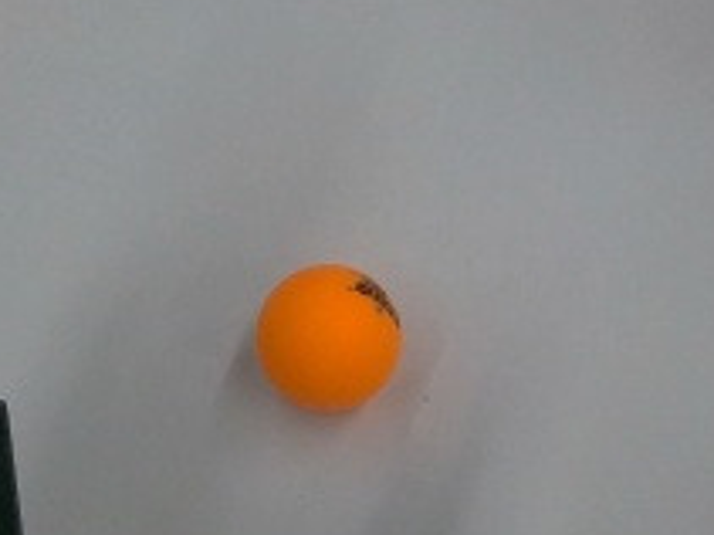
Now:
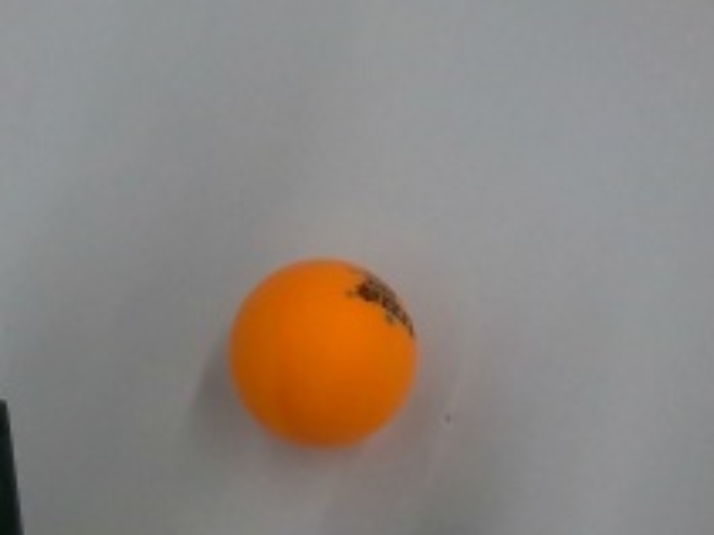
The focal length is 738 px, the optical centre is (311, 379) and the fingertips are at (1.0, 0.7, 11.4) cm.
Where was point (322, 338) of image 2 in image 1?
[324, 328]
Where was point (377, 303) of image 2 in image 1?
[370, 297]
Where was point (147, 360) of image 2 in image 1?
[186, 349]
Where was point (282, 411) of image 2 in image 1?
[292, 381]
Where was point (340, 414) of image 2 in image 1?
[334, 392]
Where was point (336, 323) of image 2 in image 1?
[336, 315]
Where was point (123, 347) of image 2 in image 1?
[167, 338]
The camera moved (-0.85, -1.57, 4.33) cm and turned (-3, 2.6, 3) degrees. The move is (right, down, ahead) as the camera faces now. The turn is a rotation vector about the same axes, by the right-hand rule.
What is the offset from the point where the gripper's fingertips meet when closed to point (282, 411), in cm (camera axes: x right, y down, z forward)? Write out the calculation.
In image 1: (292, 381)
Lens distortion: small
Without the rotation = (292, 381) rotated by (3, -2.6, -3) degrees = (258, 344)
Parallax in y = 344 - 411 = -67 px
Pixels from centre = 344 - 379 = -35 px
Depth = (focal length · move down - pixels from centre · move ahead) / parallax = (738 · (-1.57) - (-35) · 4.33) / (-67) = (-1158.66 - (-151.55)) / (-67) = -1007.11 / (-67) = 15.0 cm
Right of the camera = (x - centre x) · depth / focal length = (282 - 311) · 15.0 / 738 = -0.6 cm
Down from the camera = (y - centre y) · depth / focal length = (411 - 379) · 15.0 / 738 = 0.7 cm
From the fingertips = (right, down, depth) - fingertips = (-0.6, 0.7, 15.0) - (1.0, 0.7, 11.4) = (-1.6, 0.0, 3.6) cm
Would the fingertips close on that exact spot? no
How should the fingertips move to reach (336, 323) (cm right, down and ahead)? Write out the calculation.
In image 1: (336, 315)
Lens distortion: small
Without the rotation = (336, 315) rotated by (3, -2.6, -3) degrees = (298, 276)
Parallax in y = 276 - 323 = -47 px
Pixels from centre = 276 - 379 = -103 px
Depth = (focal length · move down - pixels from centre · move ahead) / parallax = (738 · (-1.57) - (-103) · 4.33) / (-47) = (-1158.66 - (-445.99)) / (-47) = -712.67 / (-47) = 15.2 cm
Right of the camera = (x - centre x) · depth / focal length = (336 - 311) · 15.2 / 738 = 0.5 cm
Down from the camera = (y - centre y) · depth / focal length = (323 - 379) · 15.2 / 738 = -1.2 cm
From the fingertips = (right, down, depth) - fingertips = (0.5, -1.2, 15.2) - (1.0, 0.7, 11.4) = (-0.5, -1.9, 3.8) cm
Would the fingertips close on that exact spot? no
